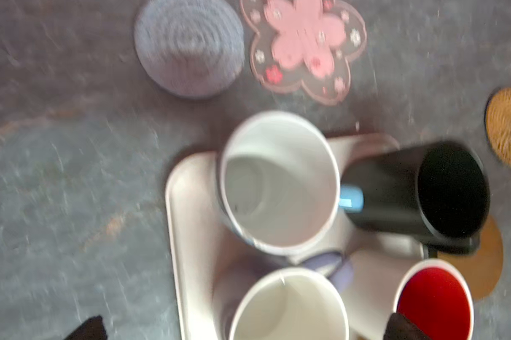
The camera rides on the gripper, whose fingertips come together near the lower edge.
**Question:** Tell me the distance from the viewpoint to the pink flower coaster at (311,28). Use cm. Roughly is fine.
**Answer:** That's 32 cm.

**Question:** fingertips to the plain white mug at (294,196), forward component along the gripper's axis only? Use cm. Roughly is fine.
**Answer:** 13 cm in the pointing direction.

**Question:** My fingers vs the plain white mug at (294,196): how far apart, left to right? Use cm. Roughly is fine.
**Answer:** Roughly 4 cm to the right.

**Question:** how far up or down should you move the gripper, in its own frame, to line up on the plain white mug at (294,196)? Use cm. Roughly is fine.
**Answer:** The up/down move of the end effector in its own frame that lines it up with the plain white mug at (294,196) is 3 cm down.

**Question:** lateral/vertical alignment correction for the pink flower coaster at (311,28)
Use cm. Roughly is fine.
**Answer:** Slide 8 cm to the right and 8 cm up.

